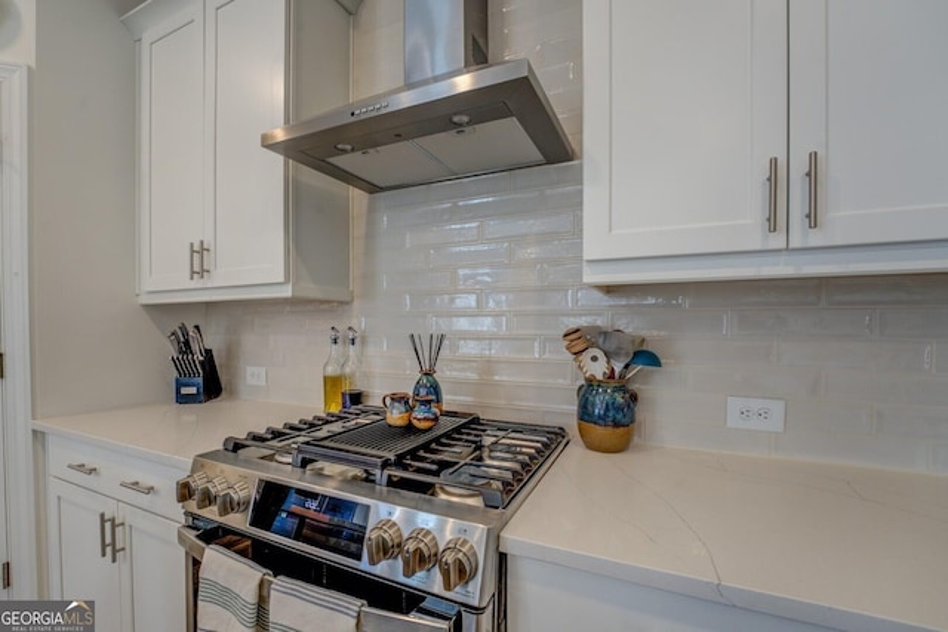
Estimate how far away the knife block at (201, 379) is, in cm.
187.9
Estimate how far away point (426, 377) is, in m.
1.492
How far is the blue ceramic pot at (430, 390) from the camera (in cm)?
128.1
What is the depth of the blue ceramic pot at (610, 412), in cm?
113.7
